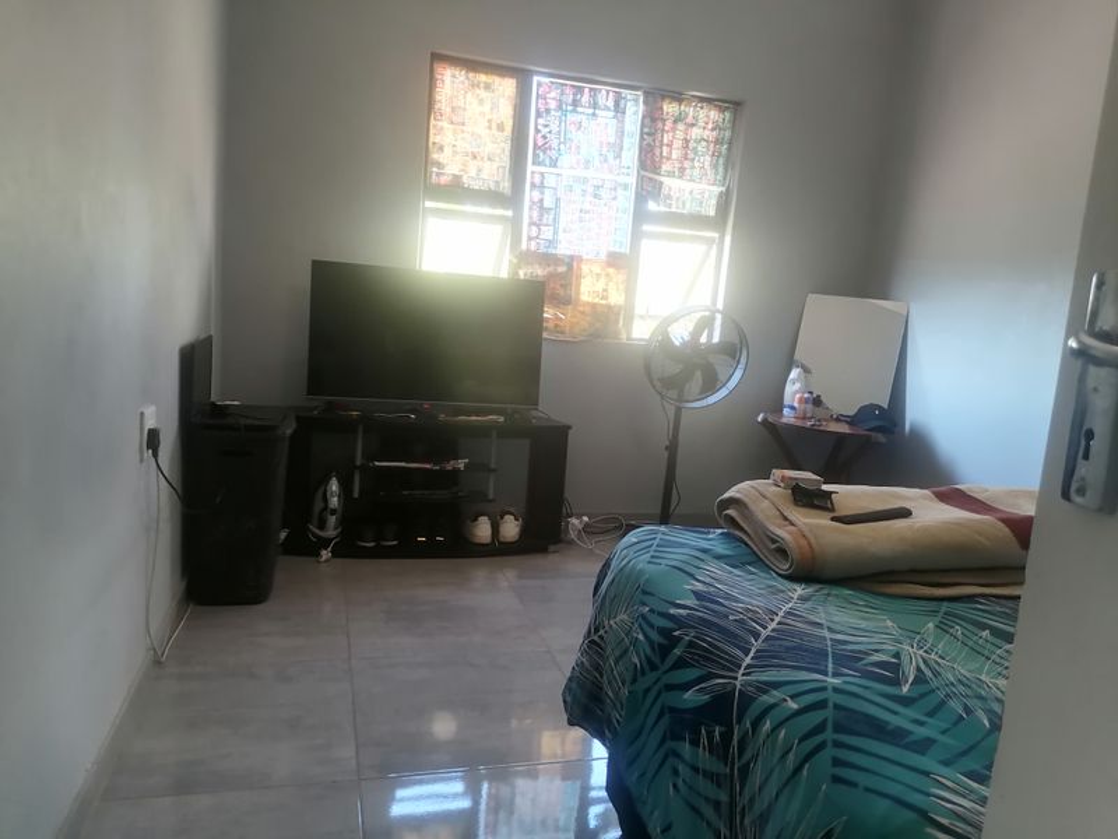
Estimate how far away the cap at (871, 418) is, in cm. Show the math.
Endpoints: (847, 417), (895, 425)
Physical size ≈ 21.3 cm
Size in pixels = √((895 - 847)² + (425 - 417)²) = 49 px
Focal length ≈ 870 px
Distance from the camera = focal length · physical size / size in pixels = 870 · 21.3 / 49 = 378.2 cm
